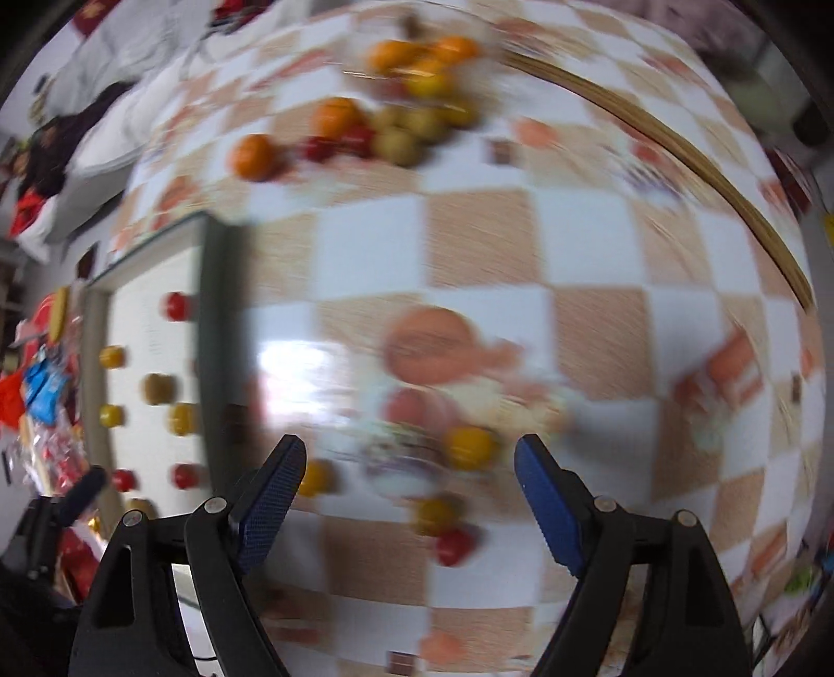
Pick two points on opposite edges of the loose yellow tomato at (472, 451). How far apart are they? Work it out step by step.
True span ≈ 2.2 cm
Edges: (472, 425), (472, 471)
Span in pixels = 471 − 425 = 46 px
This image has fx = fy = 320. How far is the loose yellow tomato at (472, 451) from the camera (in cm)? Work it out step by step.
Depth = focal length × true span / span in pixels = 320 × 2.2 / 46 = 15.3 cm
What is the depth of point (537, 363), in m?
0.15
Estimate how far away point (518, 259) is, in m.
0.16
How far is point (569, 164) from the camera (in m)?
0.16
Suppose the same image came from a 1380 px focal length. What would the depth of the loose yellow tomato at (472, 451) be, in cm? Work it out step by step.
Depth = focal length × true span / span in pixels = 1380 × 2.2 / 46 = 66.0 cm
